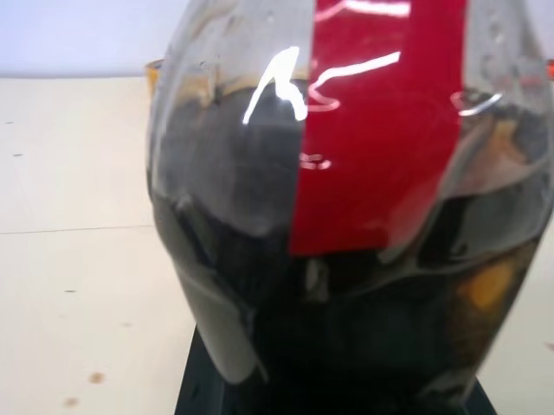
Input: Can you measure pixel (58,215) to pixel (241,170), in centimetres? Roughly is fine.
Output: 16 centimetres
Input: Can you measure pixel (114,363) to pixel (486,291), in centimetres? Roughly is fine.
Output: 14 centimetres
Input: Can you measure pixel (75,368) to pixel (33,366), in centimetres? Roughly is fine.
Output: 2 centimetres
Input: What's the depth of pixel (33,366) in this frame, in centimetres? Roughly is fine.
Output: 14 centimetres
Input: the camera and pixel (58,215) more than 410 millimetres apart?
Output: no
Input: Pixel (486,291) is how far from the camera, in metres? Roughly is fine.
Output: 0.11 metres
